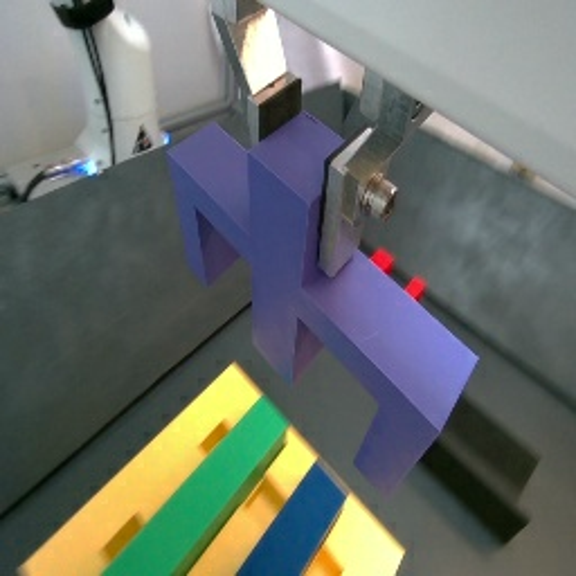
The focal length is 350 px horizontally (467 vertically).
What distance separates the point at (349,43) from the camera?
0.076 metres
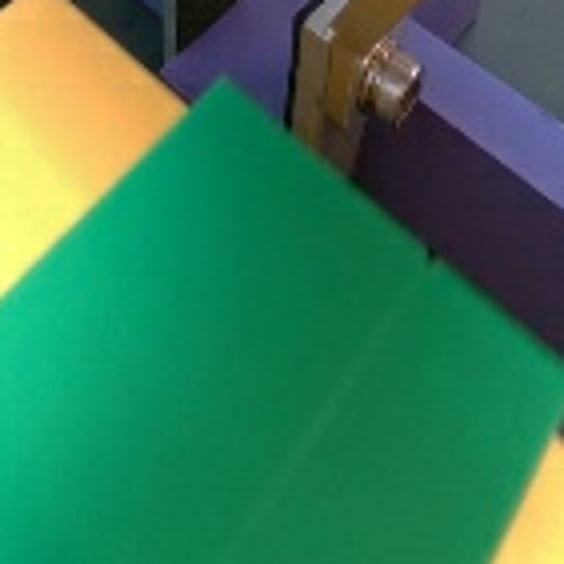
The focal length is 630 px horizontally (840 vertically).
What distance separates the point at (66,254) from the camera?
0.050 metres
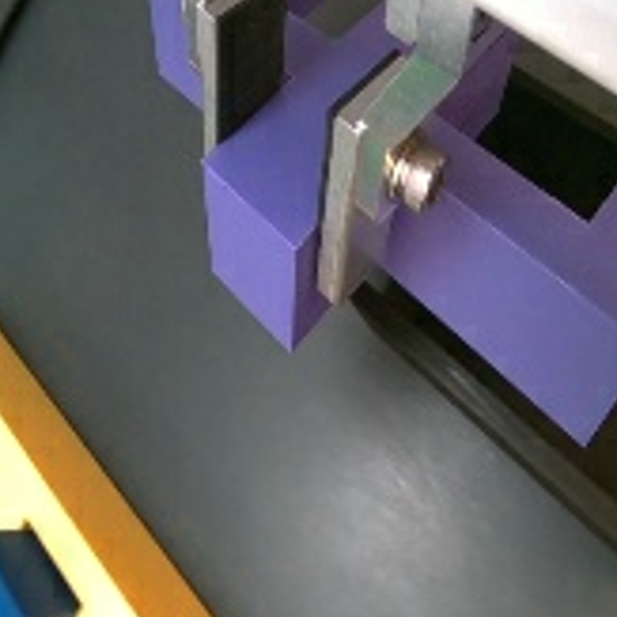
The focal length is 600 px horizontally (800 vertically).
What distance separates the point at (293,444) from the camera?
0.261 metres
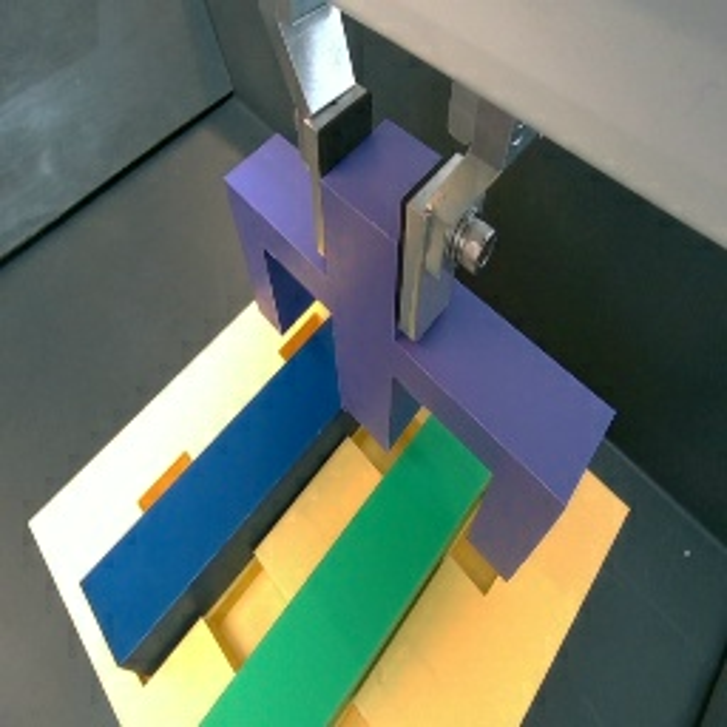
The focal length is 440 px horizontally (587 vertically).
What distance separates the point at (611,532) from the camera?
0.227 metres
